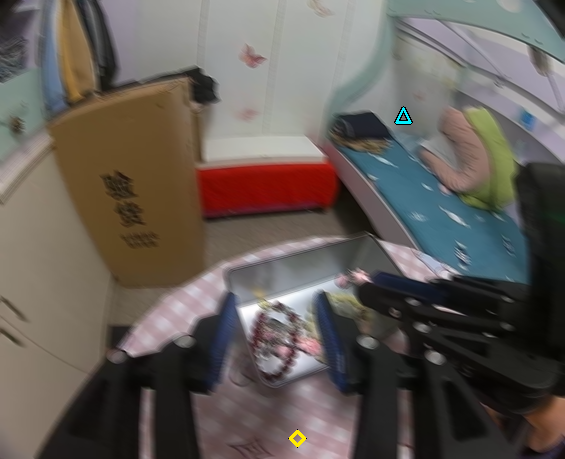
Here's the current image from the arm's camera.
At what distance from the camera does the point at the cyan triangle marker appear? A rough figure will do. Close to 145 cm.
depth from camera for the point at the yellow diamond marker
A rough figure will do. Its depth is about 13 cm.
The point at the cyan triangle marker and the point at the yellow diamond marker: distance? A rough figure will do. The distance is about 190 cm.
